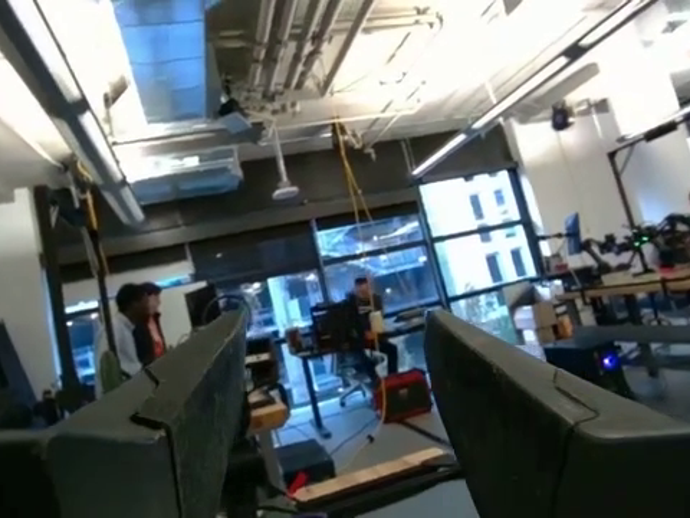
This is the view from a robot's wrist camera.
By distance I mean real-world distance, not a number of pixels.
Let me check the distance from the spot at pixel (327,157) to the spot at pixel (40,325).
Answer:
The distance of the spot at pixel (327,157) from the spot at pixel (40,325) is about 3.31 m.
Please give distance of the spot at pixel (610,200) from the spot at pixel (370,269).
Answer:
The direct distance between the spot at pixel (610,200) and the spot at pixel (370,269) works out to 2.48 m.
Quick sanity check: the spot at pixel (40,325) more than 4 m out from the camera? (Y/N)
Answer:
N
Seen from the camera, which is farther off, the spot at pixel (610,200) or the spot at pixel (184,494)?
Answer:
Between the spot at pixel (610,200) and the spot at pixel (184,494), the one lying at greater depth is the spot at pixel (610,200).
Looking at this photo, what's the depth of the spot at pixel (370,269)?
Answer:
The spot at pixel (370,269) appears at a camera distance of 5.12 m.
